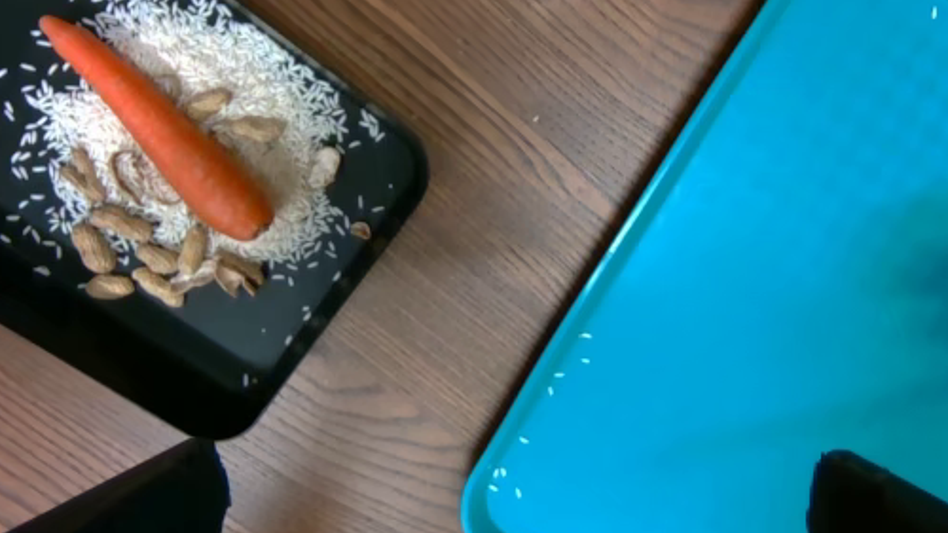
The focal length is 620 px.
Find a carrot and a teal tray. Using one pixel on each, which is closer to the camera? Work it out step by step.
Carrot: pixel (200, 167), depth ≈ 27.7 cm
Teal tray: pixel (789, 329), depth ≈ 35.3 cm
Comparison: 27.7 < 35.3
Closer: carrot
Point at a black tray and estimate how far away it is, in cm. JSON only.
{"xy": [200, 361], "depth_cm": 32.8}
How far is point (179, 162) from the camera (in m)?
0.28
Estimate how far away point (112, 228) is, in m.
0.30
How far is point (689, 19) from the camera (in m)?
0.32
